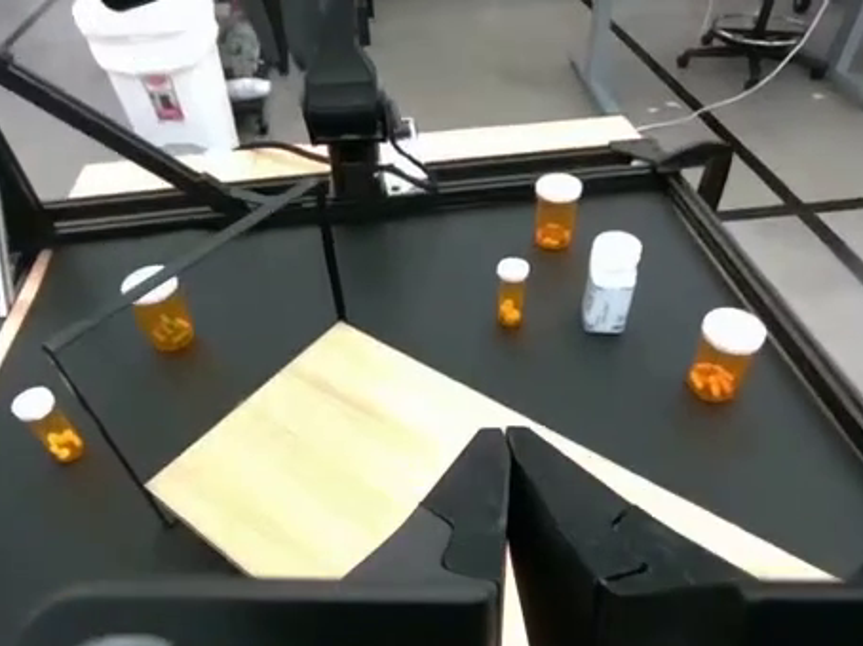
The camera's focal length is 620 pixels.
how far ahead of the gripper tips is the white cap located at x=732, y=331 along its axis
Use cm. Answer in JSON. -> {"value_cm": 35.0}
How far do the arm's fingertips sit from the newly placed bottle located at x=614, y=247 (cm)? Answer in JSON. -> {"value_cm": 44.6}
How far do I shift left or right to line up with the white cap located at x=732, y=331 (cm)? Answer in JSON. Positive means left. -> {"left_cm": -21.1}
